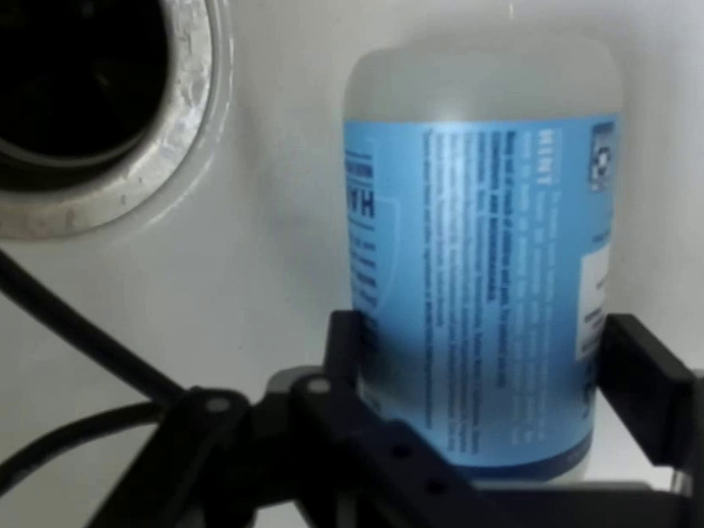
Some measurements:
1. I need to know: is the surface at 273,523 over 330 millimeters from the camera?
nope
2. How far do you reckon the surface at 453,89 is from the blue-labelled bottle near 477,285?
around 43 millimeters
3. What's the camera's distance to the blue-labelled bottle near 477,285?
around 139 millimeters
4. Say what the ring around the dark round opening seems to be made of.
It seems to be made of metal.
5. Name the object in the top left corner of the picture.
a sink drain
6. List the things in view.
bottle, sink drain, black gripper, black cables
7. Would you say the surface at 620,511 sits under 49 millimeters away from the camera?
nope
